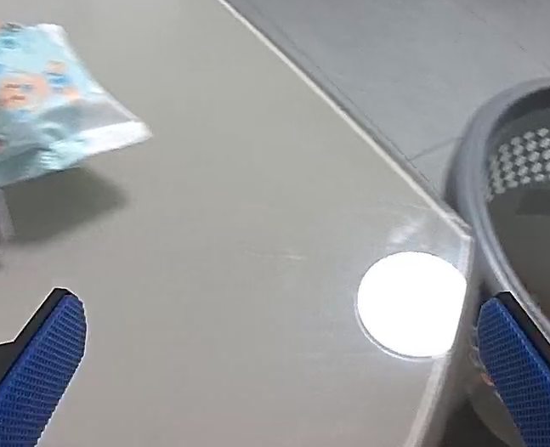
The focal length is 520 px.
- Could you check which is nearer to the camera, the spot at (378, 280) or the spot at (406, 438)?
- Should be the spot at (406, 438).
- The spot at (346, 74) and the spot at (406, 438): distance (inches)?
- ~56.5 inches
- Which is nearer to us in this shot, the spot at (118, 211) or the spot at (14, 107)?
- The spot at (14, 107) is nearer.
